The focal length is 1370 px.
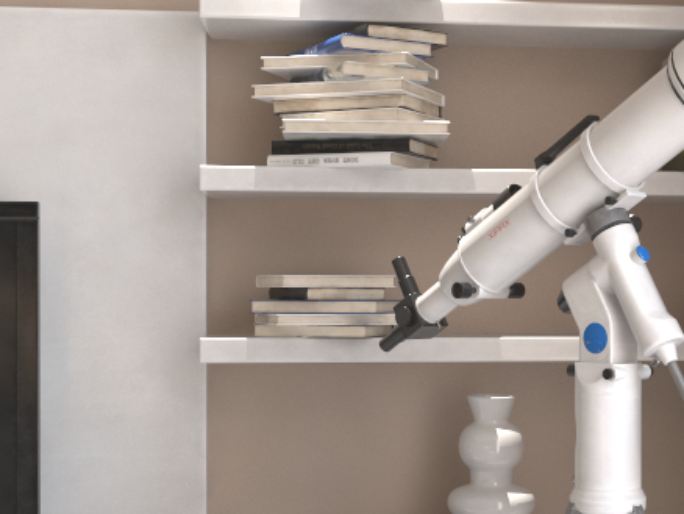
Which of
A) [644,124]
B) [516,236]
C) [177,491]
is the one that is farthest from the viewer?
[177,491]

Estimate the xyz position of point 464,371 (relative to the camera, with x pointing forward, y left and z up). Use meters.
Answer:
(2.88, -0.26, -0.24)

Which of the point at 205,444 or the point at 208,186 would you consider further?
the point at 205,444

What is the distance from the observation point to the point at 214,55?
2892 mm

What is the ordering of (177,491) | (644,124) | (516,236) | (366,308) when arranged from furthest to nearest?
(177,491), (366,308), (516,236), (644,124)

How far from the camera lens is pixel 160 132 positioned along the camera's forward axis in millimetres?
2841

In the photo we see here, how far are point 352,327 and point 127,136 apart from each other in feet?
2.04

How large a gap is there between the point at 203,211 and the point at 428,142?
18.9 inches

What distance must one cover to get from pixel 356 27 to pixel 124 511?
3.52 feet

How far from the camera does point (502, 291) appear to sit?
1965 millimetres

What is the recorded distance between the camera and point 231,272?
2882 millimetres

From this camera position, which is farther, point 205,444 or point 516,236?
point 205,444

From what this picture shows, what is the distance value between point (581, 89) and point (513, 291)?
1.02m

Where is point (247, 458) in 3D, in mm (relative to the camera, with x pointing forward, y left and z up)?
(2872, 192, -417)

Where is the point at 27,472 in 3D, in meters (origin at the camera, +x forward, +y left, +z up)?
(2.68, 0.59, -0.41)

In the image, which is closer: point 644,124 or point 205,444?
point 644,124

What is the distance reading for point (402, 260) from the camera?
2.11 m

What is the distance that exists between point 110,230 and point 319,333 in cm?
50

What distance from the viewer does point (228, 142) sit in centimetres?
289

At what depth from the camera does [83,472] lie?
283 centimetres

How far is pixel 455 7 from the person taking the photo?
105 inches

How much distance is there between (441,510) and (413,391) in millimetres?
257

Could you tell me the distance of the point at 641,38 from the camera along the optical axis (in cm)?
276
